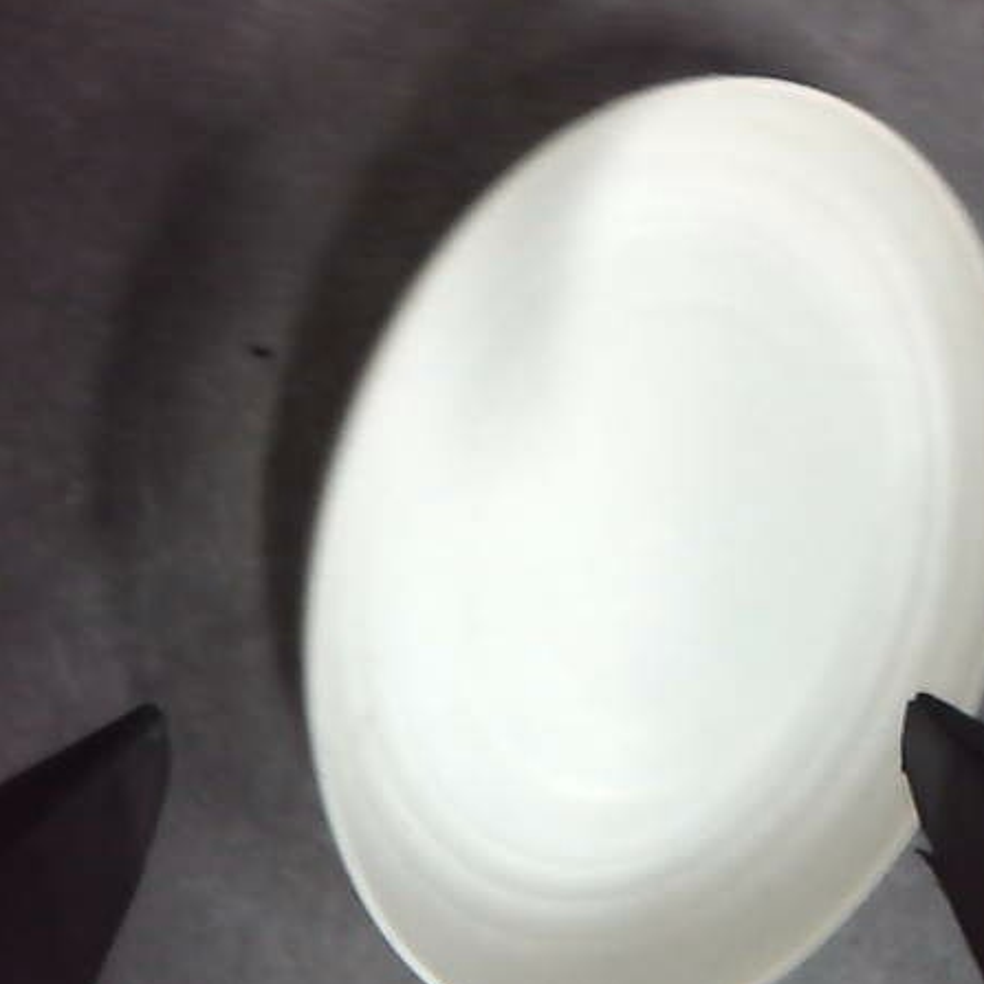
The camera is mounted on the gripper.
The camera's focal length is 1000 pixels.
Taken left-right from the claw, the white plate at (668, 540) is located 1.1 in right.
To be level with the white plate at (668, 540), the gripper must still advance 4.3 in.
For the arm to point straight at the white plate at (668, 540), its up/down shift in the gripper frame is 0.9 in down.
